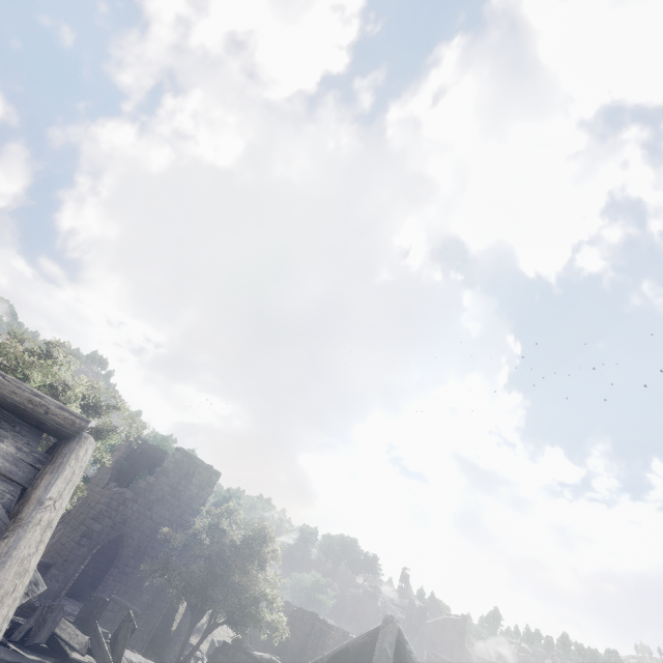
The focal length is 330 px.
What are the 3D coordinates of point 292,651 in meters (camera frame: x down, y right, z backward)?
(22.64, -2.75, -23.48)

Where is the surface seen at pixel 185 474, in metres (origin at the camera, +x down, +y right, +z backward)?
(10.26, -10.41, -23.70)

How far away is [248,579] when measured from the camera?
1580 cm

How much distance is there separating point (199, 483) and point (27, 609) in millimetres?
18301

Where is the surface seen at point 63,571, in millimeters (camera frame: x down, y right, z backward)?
(13033, -14553, -18016)

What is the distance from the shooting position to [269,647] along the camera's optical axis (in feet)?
80.6

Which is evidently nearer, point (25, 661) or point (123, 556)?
point (25, 661)

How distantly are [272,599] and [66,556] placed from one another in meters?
11.6

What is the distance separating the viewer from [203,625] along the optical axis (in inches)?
1335

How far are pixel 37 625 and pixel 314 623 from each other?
24161 millimetres

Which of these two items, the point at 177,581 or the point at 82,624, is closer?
the point at 82,624

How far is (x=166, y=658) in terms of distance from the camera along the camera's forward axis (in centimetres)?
2153

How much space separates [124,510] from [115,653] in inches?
633

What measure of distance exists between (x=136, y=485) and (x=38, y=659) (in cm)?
1677

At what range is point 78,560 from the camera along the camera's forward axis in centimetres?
1853

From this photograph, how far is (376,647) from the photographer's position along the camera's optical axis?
26.5 ft

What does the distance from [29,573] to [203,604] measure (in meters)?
18.0

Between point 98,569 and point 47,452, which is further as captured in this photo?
point 98,569

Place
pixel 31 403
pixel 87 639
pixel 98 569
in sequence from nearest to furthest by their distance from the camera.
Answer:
pixel 31 403 < pixel 87 639 < pixel 98 569

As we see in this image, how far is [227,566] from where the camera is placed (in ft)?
54.3

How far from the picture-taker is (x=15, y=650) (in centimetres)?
611

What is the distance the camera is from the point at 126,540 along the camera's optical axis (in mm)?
20312

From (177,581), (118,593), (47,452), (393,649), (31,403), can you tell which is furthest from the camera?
(118,593)
